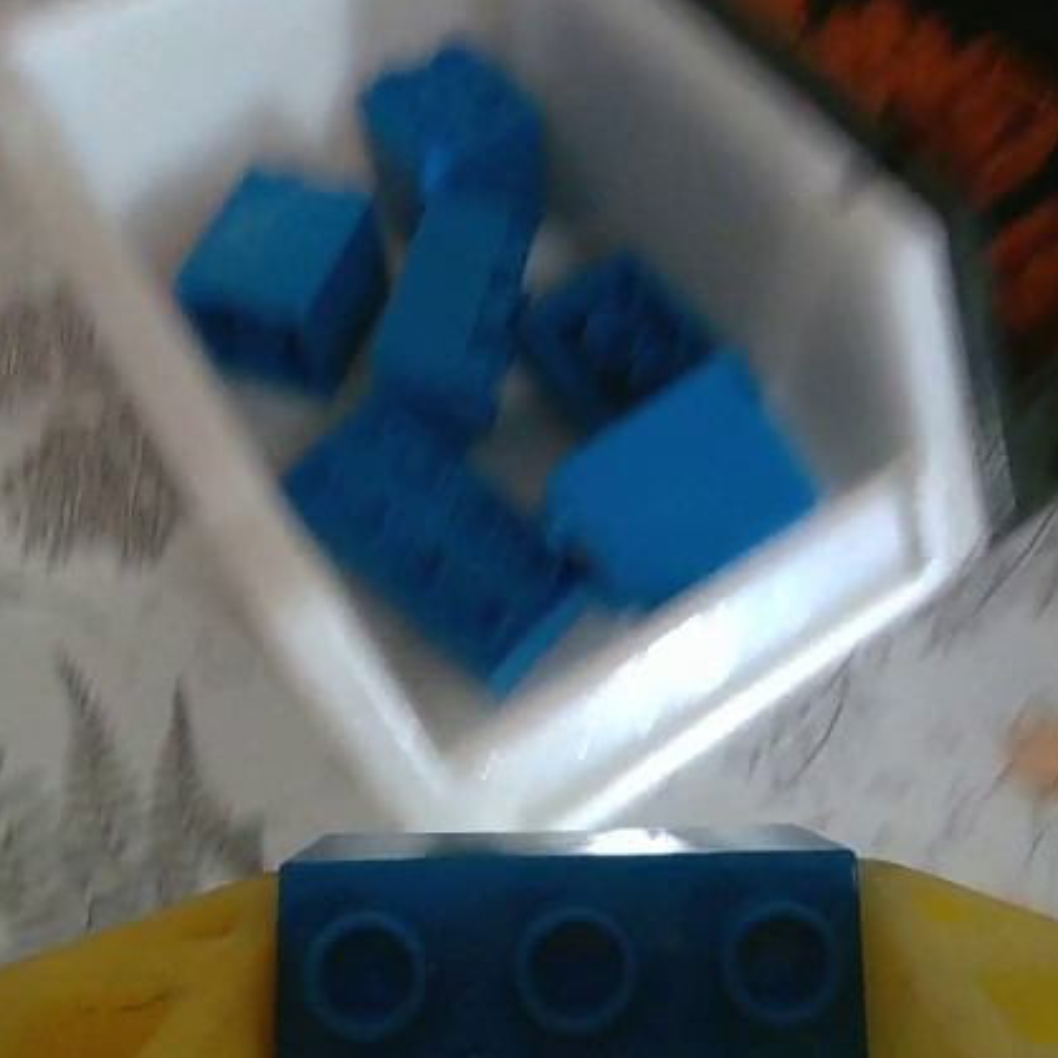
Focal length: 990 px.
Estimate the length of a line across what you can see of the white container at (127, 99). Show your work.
True size ~ 12.3 cm
Opposite edges: (183, 481), (825, 125)
Apparent size = sqrt((825 - 183)**2 + (481 - 125)**2) = 734 px
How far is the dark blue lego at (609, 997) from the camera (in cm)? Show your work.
True size ~ 4.7 cm
Opposite edges: (279, 997), (861, 997)
Apparent size = 861 - 279 = 582 px
Depth = focal length * true size / apparent size = 990 * 4.7 / 582 = 8.0 cm
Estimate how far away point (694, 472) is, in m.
0.171
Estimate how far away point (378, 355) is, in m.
0.208
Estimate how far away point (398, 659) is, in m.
0.208
